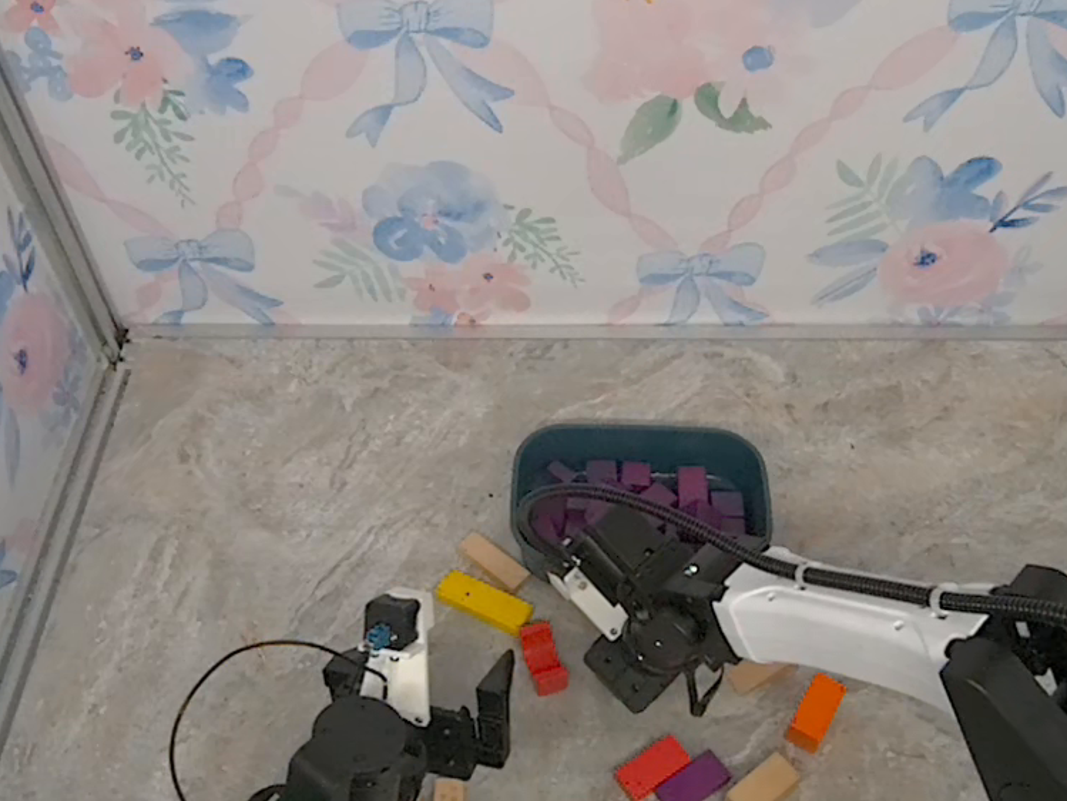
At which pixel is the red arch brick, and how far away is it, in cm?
(550, 674), 94.9 cm
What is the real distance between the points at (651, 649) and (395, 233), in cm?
58.8
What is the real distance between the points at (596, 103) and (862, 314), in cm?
42.7
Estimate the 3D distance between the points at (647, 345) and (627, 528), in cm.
48.3
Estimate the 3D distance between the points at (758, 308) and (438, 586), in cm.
51.1
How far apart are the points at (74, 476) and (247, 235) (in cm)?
32.3
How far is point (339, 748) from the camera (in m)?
0.632
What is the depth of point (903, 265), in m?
1.207
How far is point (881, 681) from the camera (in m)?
0.603
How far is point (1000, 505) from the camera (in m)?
1.082
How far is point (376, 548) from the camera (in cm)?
105.0
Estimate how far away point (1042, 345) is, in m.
1.226
